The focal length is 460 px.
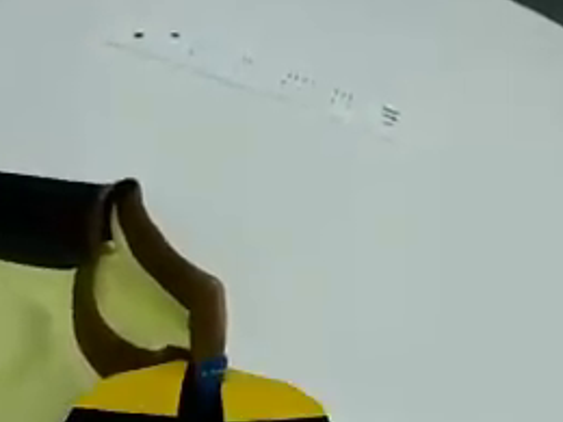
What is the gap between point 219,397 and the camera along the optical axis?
9.8cm

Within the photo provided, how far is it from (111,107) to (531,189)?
342mm

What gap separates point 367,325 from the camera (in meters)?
0.234

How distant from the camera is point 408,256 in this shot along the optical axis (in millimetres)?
271

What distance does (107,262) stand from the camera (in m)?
0.193

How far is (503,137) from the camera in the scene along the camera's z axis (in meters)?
0.391

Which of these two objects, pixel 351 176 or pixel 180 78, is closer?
pixel 351 176

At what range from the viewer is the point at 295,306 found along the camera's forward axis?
0.233m

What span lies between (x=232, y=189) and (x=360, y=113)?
141 mm

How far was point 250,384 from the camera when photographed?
0.102 m

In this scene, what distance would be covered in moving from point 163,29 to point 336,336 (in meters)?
0.313

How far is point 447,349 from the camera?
9.21 inches

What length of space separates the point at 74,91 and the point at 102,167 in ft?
0.281

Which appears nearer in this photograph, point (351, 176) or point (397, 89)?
point (351, 176)

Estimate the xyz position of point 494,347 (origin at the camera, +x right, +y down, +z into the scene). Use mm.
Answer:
(127, 81, 240)

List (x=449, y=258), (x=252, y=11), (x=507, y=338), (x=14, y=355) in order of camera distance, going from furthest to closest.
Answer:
(x=252, y=11) → (x=449, y=258) → (x=507, y=338) → (x=14, y=355)

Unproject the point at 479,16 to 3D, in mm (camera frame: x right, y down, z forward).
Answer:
(323, -288, 623)

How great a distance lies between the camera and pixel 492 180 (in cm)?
34.1

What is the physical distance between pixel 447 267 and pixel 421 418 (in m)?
0.100

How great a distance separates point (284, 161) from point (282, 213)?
1.79 inches

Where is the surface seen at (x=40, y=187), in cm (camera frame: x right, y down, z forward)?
(-11.6, -1.0, 19.9)

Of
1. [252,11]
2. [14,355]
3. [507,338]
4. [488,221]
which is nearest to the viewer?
[14,355]

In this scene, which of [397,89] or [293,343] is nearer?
[293,343]
